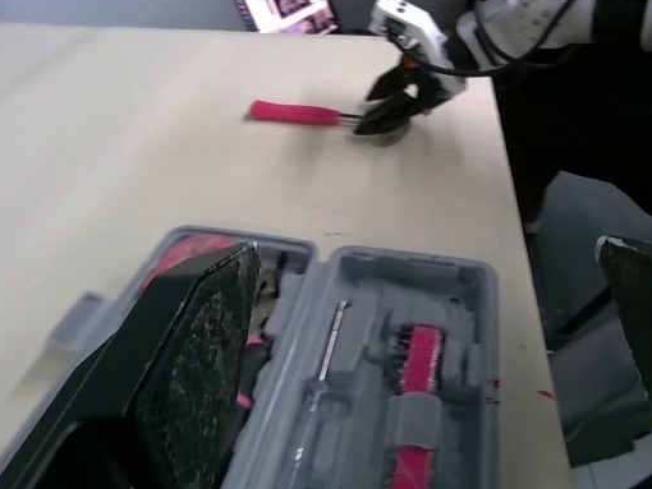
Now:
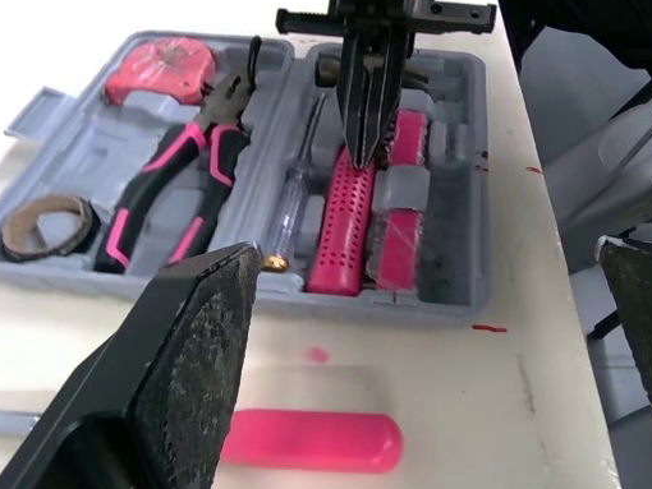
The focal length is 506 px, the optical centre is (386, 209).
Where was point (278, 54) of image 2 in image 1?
[303, 256]
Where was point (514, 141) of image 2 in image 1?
[527, 357]
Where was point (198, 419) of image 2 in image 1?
on the gripper
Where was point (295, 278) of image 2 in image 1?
out of view
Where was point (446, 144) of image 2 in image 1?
[458, 367]
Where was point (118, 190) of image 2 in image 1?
hidden
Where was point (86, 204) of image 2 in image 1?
hidden
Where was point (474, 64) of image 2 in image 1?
[488, 274]
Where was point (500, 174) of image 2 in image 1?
[512, 397]
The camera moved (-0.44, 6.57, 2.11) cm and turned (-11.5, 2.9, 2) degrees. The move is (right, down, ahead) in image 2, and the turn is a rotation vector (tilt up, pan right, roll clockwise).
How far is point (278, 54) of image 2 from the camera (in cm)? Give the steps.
Match in image 1: (303, 256)
Lens distortion: small
Corrected for the turn = (303, 256) rotated by (11.5, -2.9, -2) degrees = (276, 157)
Shift in y = 157 - 54 = 103 px
Pixels from centre = 157 - 209 = -52 px
Depth = (focal length * move down - pixels from centre * move ahead) / shift = (506 * 6.57 - (-52) * 2.11) / 103 = (3324.42 - (-109.72)) / 103 = 3434.14 / 103 = 33.3 cm
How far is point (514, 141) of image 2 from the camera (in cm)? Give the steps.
Match in image 1: (527, 357)
Lens distortion: small
Corrected for the turn = (527, 357) rotated by (11.5, -2.9, -2) degrees = (498, 246)
Shift in y = 246 - 141 = 105 px
Pixels from centre = 246 - 209 = 37 px
Depth = (focal length * move down - pixels from centre * move ahead) / shift = (506 * 6.57 - 37 * 2.11) / 105 = (3324.42 - 78.07) / 105 = 3246.35 / 105 = 30.9 cm
